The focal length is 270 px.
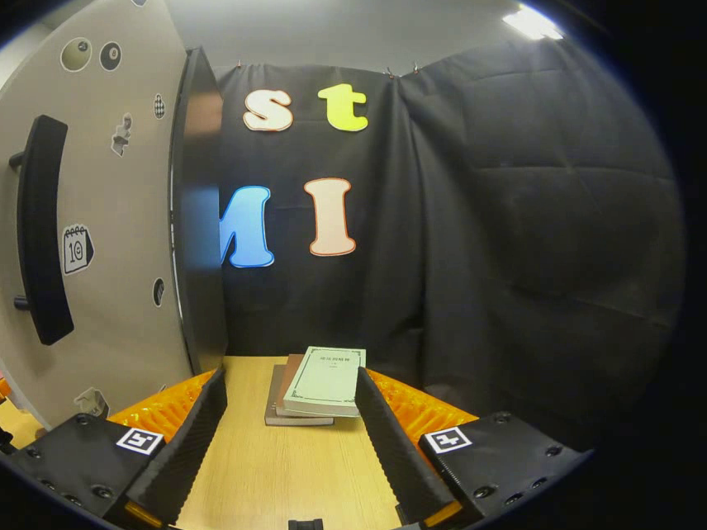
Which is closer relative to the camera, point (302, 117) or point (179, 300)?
point (179, 300)

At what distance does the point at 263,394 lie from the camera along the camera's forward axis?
584mm

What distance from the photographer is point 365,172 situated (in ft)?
2.732

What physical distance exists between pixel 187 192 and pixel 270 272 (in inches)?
18.85

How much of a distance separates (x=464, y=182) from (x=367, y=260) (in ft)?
1.405

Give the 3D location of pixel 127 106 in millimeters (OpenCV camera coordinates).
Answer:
(-223, -199, 150)

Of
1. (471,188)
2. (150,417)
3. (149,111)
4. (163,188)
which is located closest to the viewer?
(150,417)

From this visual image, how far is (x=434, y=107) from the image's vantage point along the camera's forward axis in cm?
73.5

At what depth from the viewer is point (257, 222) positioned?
76.6cm

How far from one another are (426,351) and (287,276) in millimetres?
549

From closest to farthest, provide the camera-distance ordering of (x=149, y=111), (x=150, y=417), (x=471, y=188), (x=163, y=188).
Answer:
(x=150, y=417)
(x=149, y=111)
(x=163, y=188)
(x=471, y=188)

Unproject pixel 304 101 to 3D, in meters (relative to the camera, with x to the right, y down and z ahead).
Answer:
(-0.137, -0.668, 0.769)

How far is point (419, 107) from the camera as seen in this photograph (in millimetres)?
779

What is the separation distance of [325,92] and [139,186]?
2.821ft

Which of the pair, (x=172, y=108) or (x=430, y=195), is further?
(x=430, y=195)

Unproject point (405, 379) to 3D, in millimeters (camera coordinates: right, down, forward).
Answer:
(213, 464, 869)

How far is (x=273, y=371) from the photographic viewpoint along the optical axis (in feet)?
2.259

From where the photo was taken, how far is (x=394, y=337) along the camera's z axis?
2.949ft

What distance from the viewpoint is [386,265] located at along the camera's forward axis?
0.864 metres

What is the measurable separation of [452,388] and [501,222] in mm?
598

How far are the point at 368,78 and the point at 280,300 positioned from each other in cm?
101.9

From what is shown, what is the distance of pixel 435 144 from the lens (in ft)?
2.512

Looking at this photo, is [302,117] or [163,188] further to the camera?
[302,117]
